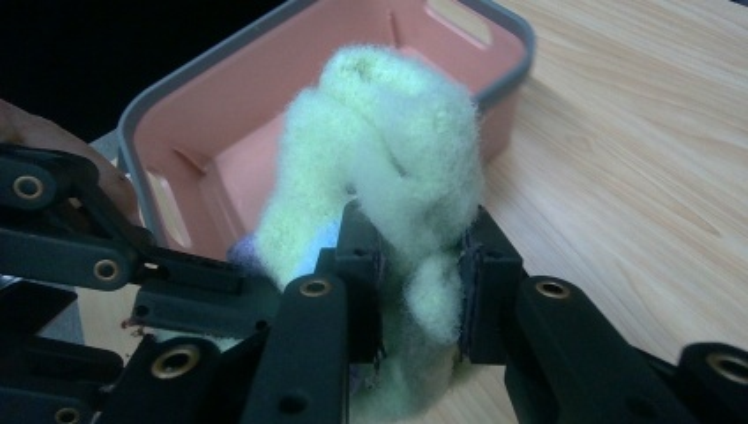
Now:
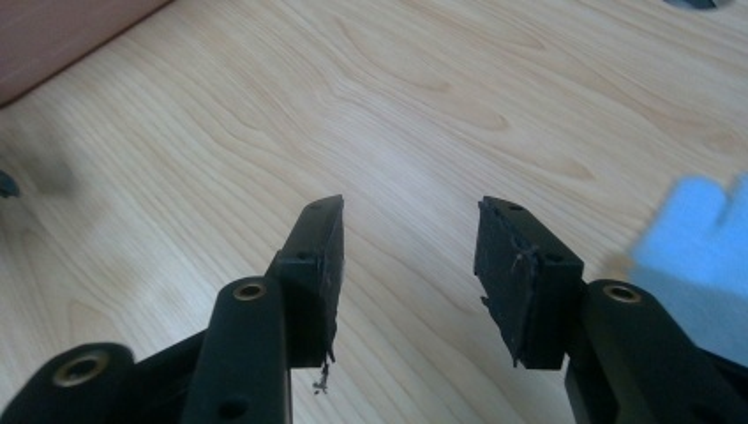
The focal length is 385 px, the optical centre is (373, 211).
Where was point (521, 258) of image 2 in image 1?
on the gripper
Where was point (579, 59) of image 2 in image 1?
out of view
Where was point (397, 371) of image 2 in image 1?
out of view
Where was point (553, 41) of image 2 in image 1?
out of view
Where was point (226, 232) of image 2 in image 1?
out of view
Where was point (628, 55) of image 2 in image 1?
out of view
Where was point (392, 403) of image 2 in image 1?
out of view
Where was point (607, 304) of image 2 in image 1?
on the gripper
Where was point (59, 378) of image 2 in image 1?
on the gripper
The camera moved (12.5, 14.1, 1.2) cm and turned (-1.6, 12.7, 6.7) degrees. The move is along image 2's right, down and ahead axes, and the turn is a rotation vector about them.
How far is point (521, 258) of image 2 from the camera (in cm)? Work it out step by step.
Same point in image 1: it moves with the camera, so can't triangulate
Depth by eye: about 7.8 cm
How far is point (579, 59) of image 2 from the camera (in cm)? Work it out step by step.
Same point in image 1: out of view, so can't triangulate
Depth by eye: about 22.7 cm
